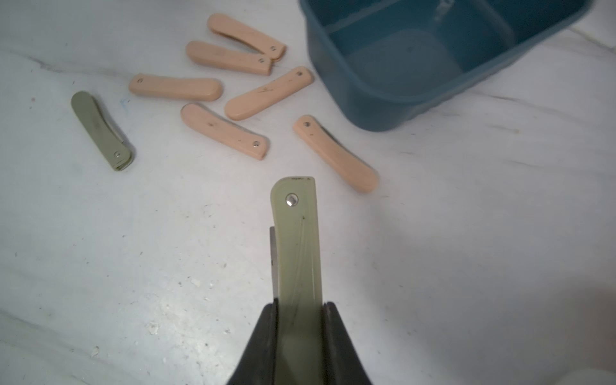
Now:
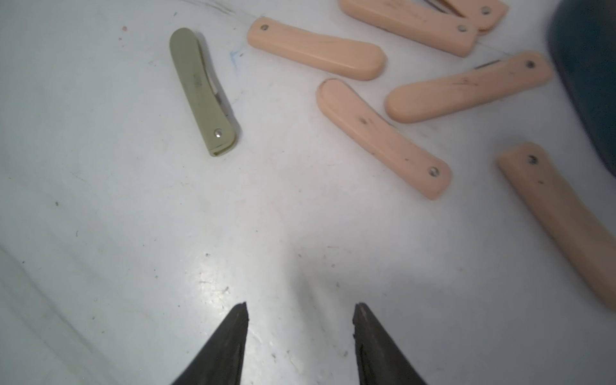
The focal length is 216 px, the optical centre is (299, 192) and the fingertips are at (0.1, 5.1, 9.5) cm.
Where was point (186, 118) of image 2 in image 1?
[93, 151]
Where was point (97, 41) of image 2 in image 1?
[8, 113]
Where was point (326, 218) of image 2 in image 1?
[201, 189]
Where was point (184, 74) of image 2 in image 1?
[86, 122]
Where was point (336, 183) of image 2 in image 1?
[204, 166]
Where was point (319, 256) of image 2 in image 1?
[200, 213]
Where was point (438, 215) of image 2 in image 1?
[267, 168]
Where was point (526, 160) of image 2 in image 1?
[303, 125]
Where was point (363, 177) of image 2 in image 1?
[221, 158]
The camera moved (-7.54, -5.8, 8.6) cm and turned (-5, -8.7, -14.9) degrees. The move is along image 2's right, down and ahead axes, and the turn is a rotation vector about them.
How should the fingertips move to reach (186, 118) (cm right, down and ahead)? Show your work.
Match in image 1: (93, 151)
Lens distortion: small, but non-square pixels can throw off triangulation
Depth by eye ≈ 16.2 cm
Right of the camera ≈ -8.5 cm
Down from the camera ≈ -5.2 cm
Offset = (right, down, depth) - fingertips = (-8.5, -5.2, 16.2) - (0.1, 5.1, 9.5) = (-8.6, -10.3, 6.7) cm
Between the fingers? no
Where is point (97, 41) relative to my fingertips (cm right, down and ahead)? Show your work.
Match in image 1: (8, 113)
Lens distortion: small
Corrected for the turn = (8, 113) rotated by (5, 8.7, 14.9) degrees = (102, 45)
Disparity in x = 102 - 97 = 5 px, too small to triangulate
Depth by eye ≈ 18.4 cm
Right of the camera ≈ -17.4 cm
Down from the camera ≈ -12.1 cm
Offset = (right, down, depth) - fingertips = (-17.4, -12.1, 18.4) - (0.1, 5.1, 9.5) = (-17.5, -17.2, 8.9) cm
Between the fingers? no
